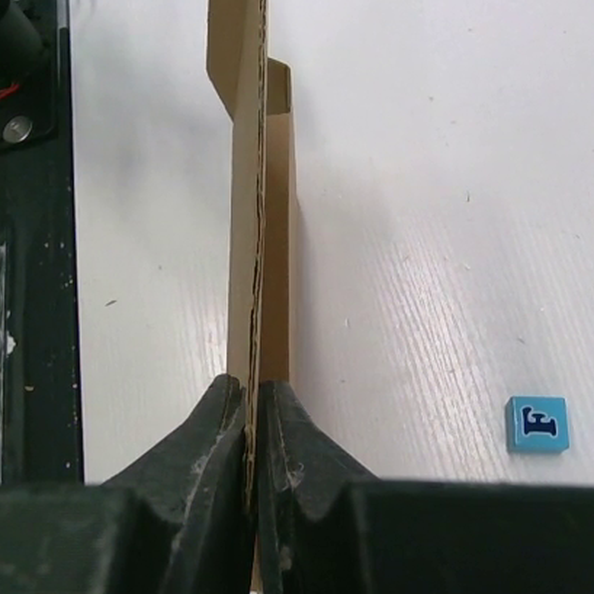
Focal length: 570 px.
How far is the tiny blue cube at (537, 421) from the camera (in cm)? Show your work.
Real size ~ 3.1 cm
Edges: (537, 397), (537, 452)
Apparent size = 452 - 397 = 55 px
Distance from the camera = focal length * real size / apparent size = 570 * 3.1 / 55 = 32.1 cm
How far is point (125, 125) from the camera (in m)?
0.496
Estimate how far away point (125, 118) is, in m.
0.500
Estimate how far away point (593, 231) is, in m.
0.363
